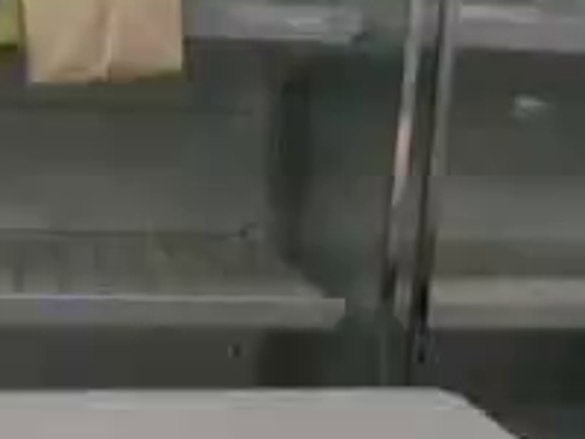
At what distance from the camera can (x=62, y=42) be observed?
3.726 feet

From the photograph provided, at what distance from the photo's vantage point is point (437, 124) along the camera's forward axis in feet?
3.81

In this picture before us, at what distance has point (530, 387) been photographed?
1730 mm

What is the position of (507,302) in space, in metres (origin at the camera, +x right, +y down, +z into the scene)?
(0.284, 0.115, 1.362)

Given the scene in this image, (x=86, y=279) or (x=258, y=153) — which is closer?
(x=86, y=279)

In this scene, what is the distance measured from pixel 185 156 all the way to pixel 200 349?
1.035ft

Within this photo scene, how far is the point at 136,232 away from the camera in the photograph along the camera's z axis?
1572 mm

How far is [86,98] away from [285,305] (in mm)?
507

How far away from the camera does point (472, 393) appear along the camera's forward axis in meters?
1.70

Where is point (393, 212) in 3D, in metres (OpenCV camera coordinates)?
(0.113, -0.006, 1.173)

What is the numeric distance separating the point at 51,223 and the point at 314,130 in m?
0.44

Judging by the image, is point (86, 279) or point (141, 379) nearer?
point (86, 279)

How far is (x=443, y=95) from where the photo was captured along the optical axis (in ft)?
3.79

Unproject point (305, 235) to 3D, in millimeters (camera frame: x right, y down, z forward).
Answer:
(15, 27, 1541)

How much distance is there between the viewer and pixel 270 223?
1.62 meters

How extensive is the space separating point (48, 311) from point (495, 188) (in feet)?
2.81

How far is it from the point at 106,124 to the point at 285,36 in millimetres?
418

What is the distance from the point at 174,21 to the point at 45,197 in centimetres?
47.5

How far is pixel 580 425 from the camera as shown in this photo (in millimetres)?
1764

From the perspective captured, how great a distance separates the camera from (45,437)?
0.58 metres

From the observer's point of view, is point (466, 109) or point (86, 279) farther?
point (466, 109)
